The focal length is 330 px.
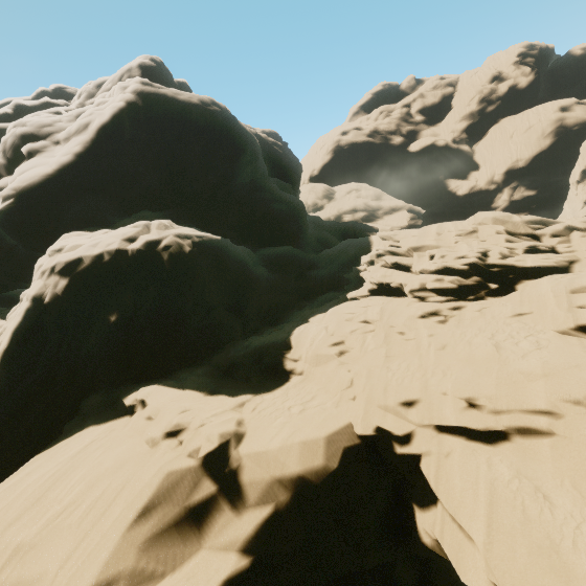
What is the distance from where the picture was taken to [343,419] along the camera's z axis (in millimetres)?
9382

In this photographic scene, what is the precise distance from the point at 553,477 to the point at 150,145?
100ft

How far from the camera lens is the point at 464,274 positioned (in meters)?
14.0

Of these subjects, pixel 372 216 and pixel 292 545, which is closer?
pixel 292 545

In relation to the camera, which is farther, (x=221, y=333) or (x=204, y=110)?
(x=204, y=110)

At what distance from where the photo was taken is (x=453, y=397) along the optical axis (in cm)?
852

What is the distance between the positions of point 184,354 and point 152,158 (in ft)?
64.0

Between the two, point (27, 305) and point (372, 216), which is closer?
point (27, 305)

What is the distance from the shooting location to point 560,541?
511cm

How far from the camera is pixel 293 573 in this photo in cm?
762

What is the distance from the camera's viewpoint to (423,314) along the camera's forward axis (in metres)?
12.4

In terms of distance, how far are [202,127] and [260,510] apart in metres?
30.5

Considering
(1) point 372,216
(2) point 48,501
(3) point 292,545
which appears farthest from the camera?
(1) point 372,216

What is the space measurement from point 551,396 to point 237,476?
7.46 meters

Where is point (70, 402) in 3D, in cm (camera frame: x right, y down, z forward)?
(-857, 421, 1296)

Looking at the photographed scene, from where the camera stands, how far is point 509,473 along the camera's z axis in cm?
661

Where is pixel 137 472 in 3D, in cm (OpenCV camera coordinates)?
(-396, 457, 860)

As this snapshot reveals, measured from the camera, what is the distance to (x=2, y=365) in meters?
12.5

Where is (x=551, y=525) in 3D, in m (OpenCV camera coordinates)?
(4.10, 3.68, 5.37)

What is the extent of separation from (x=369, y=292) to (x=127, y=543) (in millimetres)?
13201

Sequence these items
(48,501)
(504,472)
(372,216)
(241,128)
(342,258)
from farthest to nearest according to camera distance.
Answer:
(372,216), (241,128), (342,258), (48,501), (504,472)

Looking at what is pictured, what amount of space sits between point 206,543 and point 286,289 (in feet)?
54.4

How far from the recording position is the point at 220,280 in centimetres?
1787
